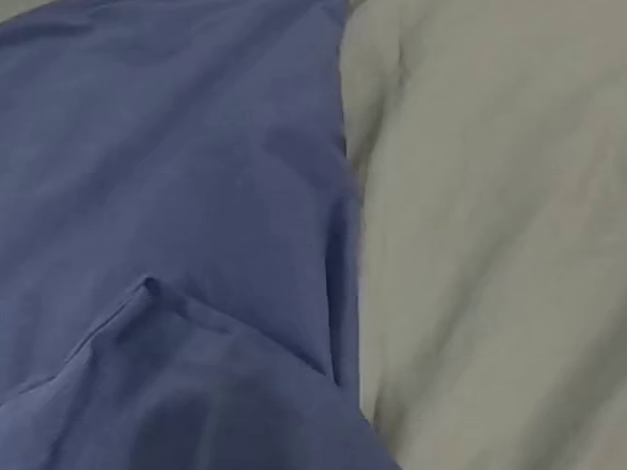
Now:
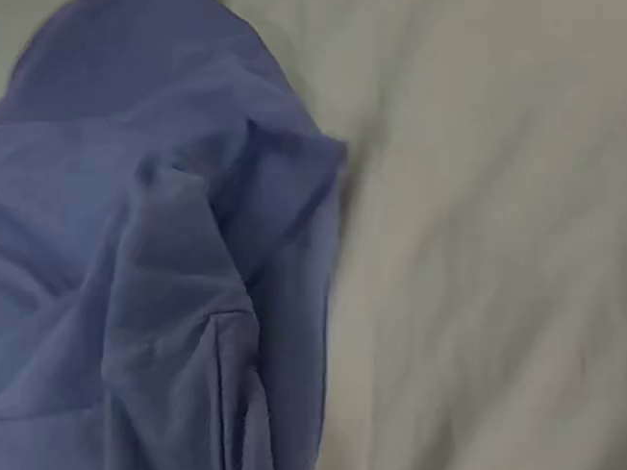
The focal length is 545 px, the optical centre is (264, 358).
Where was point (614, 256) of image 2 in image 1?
[613, 159]
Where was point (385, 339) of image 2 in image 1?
[397, 202]
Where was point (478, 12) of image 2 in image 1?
[488, 4]
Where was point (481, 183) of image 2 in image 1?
[487, 104]
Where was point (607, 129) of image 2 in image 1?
[601, 80]
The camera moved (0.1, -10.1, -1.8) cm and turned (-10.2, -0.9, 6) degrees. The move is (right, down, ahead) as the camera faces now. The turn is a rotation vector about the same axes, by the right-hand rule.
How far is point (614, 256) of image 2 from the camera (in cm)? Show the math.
Match in image 1: (613, 159)
Lens distortion: too large to triangulate
Depth ≈ 20.5 cm
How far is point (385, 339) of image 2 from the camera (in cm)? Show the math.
Match in image 1: (397, 202)
Lens distortion: too large to triangulate
Depth ≈ 22.0 cm
